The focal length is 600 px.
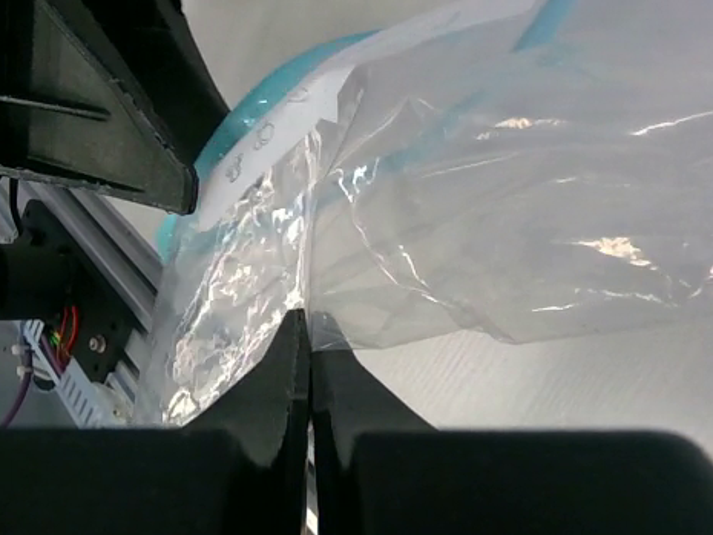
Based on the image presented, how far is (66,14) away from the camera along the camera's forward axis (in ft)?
0.544

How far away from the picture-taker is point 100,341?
1.518 ft

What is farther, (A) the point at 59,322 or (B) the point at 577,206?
(A) the point at 59,322

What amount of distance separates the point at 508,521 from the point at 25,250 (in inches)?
20.28

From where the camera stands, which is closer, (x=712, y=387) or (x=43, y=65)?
(x=43, y=65)

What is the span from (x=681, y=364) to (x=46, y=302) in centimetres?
44.3

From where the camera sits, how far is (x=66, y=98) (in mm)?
177

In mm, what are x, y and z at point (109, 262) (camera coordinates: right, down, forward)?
(-200, -4, 473)

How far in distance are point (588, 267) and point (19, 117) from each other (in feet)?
0.746

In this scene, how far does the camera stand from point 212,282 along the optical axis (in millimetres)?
196

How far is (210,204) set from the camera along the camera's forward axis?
0.187 m

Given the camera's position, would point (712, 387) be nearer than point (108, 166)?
No

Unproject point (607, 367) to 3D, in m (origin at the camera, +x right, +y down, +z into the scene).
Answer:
(0.106, 0.042, 0.262)

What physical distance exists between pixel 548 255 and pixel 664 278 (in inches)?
1.81

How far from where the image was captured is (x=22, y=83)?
0.182 m

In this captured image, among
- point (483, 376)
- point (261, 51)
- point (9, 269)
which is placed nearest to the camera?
point (483, 376)

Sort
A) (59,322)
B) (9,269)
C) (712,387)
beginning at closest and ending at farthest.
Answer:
(712,387), (9,269), (59,322)

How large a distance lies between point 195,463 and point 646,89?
271 millimetres

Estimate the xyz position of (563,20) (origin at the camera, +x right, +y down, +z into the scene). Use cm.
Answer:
(9.1, -10.9, 26.7)

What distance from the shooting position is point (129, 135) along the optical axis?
172 mm

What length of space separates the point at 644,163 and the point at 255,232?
0.164 metres

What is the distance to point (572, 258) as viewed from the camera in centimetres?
26.5

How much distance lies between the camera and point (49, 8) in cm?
16.2
